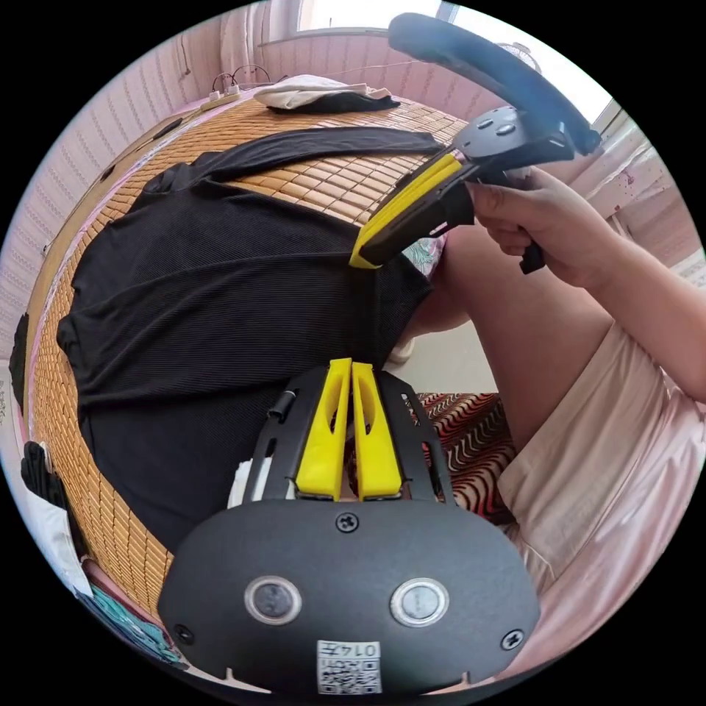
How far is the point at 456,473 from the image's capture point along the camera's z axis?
22.9cm

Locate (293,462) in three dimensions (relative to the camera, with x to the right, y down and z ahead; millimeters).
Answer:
(-22, 35, 65)

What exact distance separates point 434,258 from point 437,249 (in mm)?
15

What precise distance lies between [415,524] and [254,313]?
0.20m

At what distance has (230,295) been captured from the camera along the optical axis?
178 mm

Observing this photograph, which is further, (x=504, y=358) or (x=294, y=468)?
(x=504, y=358)

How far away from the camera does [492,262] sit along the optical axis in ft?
0.69

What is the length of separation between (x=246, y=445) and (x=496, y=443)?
11.73 inches

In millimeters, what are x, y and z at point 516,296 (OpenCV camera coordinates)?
(182, -72, 187)

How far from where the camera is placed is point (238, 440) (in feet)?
0.53

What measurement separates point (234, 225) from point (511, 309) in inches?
13.39

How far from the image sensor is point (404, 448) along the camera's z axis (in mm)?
72

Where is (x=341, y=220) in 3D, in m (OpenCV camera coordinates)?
(-0.017, -0.154, 0.199)

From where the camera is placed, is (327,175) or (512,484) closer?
(512,484)

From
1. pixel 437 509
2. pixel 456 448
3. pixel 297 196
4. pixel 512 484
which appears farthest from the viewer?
pixel 456 448

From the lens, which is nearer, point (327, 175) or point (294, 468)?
point (294, 468)

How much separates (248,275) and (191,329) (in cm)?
8.1

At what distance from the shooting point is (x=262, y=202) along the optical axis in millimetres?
194

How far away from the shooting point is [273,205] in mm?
195

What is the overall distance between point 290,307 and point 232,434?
0.13 m

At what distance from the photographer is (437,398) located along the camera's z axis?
1.629 ft

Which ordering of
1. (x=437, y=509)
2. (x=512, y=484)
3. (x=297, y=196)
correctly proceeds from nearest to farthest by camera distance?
(x=437, y=509) < (x=512, y=484) < (x=297, y=196)

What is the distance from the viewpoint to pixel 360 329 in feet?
0.64
